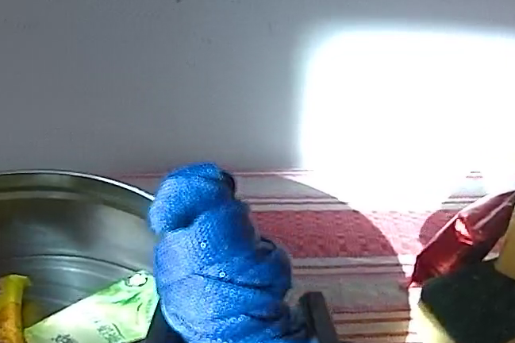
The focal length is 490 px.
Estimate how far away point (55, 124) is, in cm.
38.2
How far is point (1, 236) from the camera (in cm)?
27.1
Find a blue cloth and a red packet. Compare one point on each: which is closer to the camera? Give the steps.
Blue cloth: pixel (221, 277), depth ≈ 10.2 cm
Red packet: pixel (477, 227), depth ≈ 22.9 cm
Comparison: 10.2 < 22.9
Closer to the camera: blue cloth
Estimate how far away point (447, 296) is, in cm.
22.2
